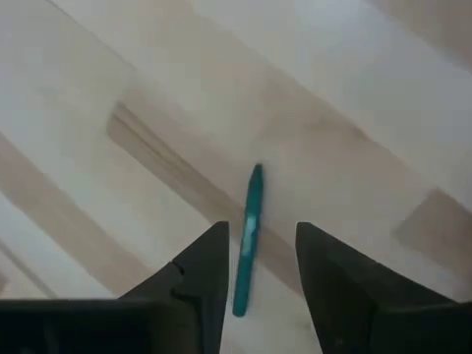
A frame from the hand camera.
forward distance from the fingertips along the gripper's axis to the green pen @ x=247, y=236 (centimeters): 5.6
